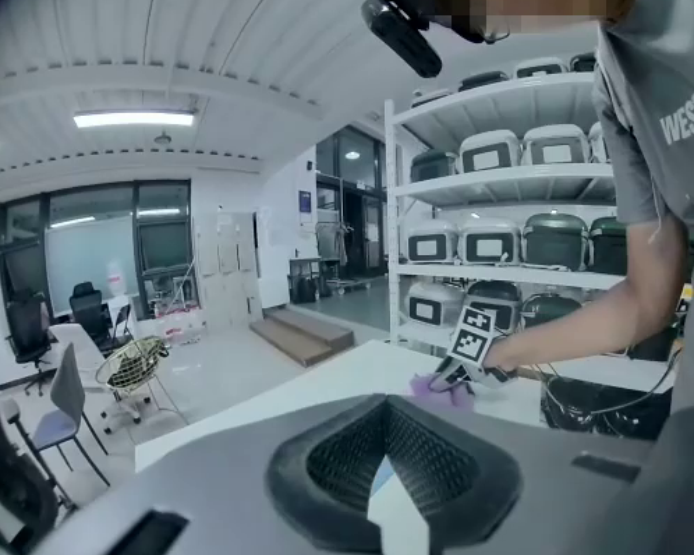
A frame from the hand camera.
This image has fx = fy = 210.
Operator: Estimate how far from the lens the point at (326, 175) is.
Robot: About 497.8 cm from the camera.
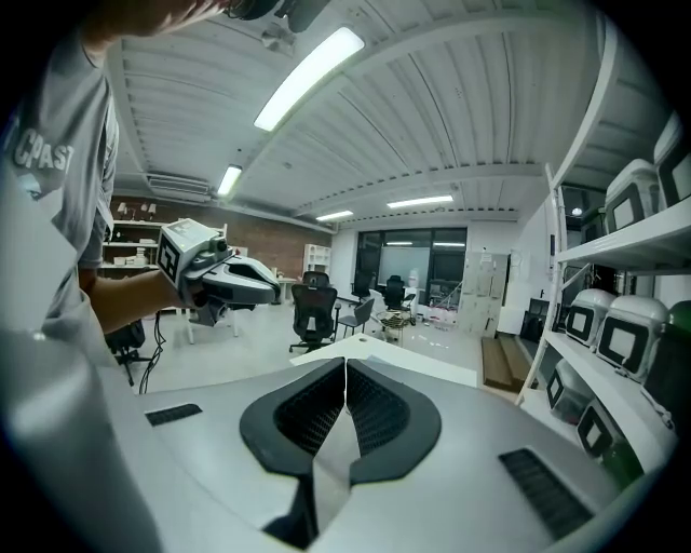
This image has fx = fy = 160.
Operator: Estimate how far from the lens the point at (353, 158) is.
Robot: About 211.9 cm from the camera.
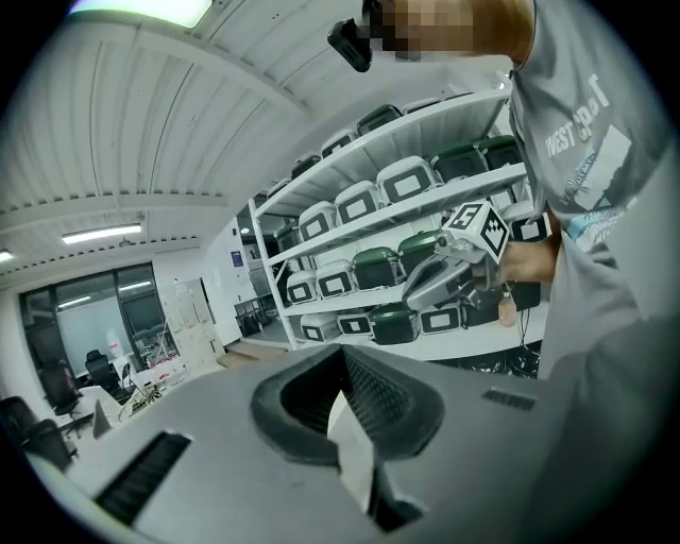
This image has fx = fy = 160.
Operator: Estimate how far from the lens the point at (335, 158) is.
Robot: About 79.7 cm from the camera.
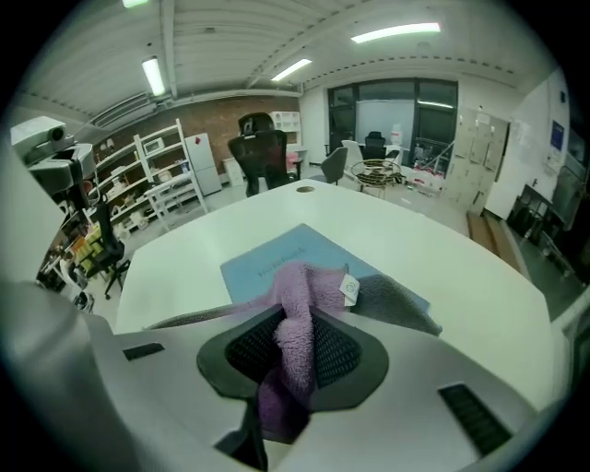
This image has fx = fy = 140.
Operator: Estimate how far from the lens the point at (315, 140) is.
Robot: About 392.0 cm from the camera.
